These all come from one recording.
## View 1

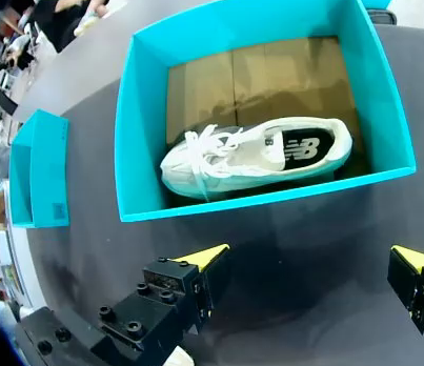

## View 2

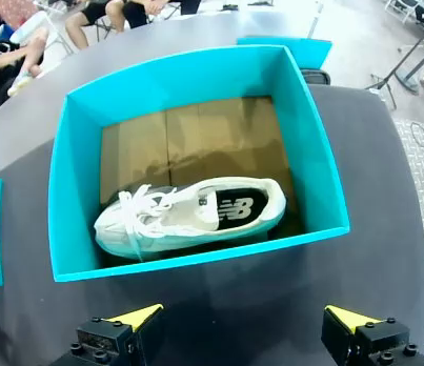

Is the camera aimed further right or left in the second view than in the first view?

Right

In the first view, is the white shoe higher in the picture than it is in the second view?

Yes

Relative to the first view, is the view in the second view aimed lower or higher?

Higher

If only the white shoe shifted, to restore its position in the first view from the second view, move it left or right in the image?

Right

